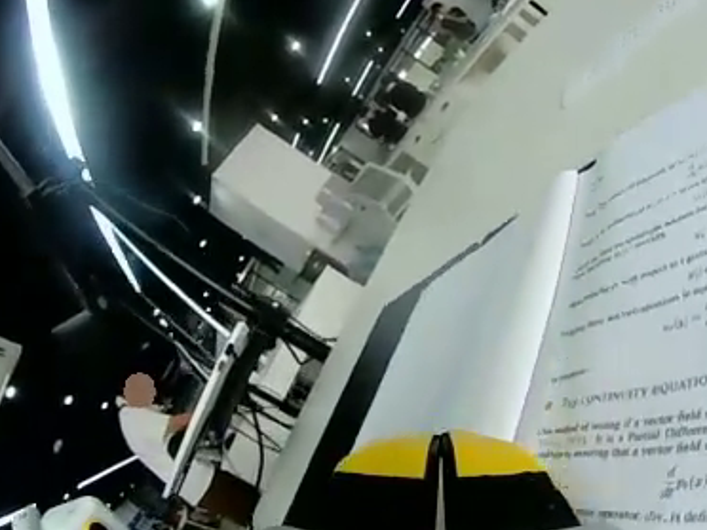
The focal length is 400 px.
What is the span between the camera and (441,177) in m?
0.58

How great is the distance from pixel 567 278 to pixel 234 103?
4600 mm

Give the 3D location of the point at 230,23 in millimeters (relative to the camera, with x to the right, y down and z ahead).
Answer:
(-1234, -2176, 3107)

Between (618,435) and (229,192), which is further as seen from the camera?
(229,192)

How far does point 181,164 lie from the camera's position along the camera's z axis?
13.590 feet

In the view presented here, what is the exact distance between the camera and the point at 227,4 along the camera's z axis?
9.273 ft

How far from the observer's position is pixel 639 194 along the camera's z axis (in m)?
0.11

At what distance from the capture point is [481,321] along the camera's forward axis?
0.18 meters

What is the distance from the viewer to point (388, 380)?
10.72 inches

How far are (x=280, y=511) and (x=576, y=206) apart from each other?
14.69 inches

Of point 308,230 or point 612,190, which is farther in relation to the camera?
point 308,230

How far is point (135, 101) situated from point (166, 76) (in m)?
0.35

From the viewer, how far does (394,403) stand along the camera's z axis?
0.23 m

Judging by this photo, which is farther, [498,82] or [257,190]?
[257,190]

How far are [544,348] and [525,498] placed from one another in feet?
0.20

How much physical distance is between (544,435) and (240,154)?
500.4 centimetres

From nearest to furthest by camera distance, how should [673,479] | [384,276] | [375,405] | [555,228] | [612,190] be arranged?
[673,479] → [612,190] → [555,228] → [375,405] → [384,276]

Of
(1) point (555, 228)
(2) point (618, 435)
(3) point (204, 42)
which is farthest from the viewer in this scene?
(3) point (204, 42)

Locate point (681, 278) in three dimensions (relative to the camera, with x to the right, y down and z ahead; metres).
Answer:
(0.082, 0.004, 0.076)

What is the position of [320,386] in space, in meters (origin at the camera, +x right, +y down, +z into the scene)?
(-0.048, 0.162, 0.523)

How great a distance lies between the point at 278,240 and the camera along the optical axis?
465.7 cm

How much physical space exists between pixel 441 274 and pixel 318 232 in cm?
413.8

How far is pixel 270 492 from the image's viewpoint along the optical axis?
1.403 feet
